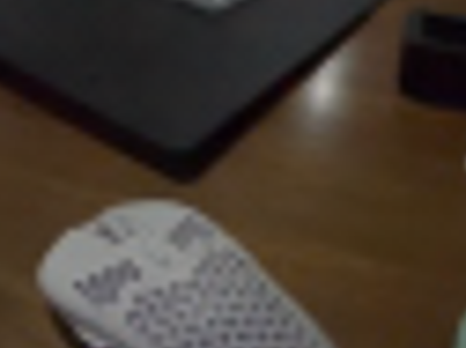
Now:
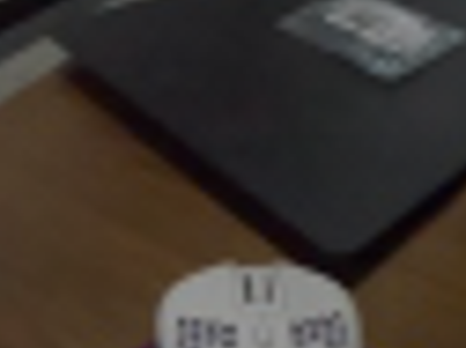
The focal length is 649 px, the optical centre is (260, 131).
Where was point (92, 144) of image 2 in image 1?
out of view
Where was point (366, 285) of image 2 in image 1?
[206, 176]
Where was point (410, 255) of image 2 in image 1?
[245, 148]
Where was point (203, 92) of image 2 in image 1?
[57, 42]
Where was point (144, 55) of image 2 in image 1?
[3, 19]
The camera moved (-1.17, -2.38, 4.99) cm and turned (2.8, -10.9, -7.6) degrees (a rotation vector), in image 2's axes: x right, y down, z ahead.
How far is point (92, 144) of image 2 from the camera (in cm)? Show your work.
Match in image 1: out of view, so can't triangulate
Depth by eye ≈ 31.0 cm
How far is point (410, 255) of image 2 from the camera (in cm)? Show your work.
Match in image 1: (245, 148)
Lens distortion: too large to triangulate
Depth by eye ≈ 25.4 cm
